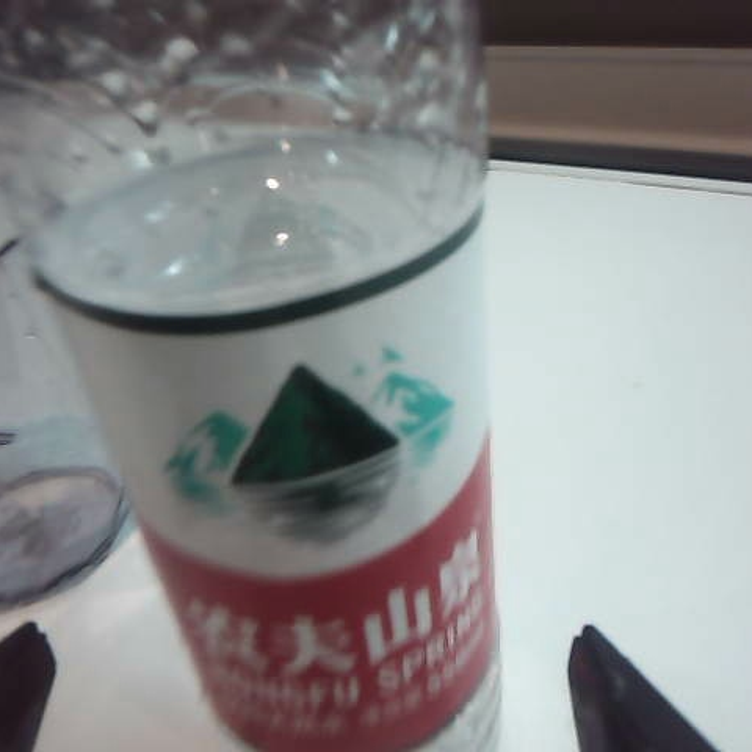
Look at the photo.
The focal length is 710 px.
What is the two-direction offset between the gripper axis and the bottle (cm)?
0.2 centimeters right, 1.8 centimeters up.
What's the forward offset of the bottle from the fingertips along the tool axis (cm)?
About 0.8 centimeters.
